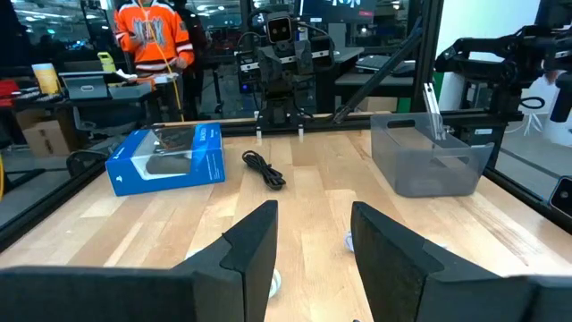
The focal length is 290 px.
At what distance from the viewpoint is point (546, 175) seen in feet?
6.972

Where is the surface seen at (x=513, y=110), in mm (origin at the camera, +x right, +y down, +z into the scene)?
(589, -139, 749)

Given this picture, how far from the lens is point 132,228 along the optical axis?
0.408 m

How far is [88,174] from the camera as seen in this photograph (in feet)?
1.820

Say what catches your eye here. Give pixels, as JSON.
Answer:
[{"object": "black cable", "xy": [266, 170]}]

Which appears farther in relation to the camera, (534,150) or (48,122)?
(48,122)

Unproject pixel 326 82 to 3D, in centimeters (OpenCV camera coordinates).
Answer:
(14.5, -30.8, 110.1)

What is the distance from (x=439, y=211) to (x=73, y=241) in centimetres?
50.7

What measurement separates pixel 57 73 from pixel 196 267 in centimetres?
252.0

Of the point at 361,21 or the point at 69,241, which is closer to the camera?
the point at 69,241

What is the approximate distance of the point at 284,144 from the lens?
69.1 cm

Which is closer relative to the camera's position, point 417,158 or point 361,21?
point 417,158

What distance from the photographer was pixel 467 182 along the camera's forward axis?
43.1 cm

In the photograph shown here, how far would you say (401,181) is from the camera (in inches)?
17.50

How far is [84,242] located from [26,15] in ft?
13.375

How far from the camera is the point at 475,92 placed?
295.6 cm

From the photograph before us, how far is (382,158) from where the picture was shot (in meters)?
0.518

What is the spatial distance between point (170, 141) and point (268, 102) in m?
0.270
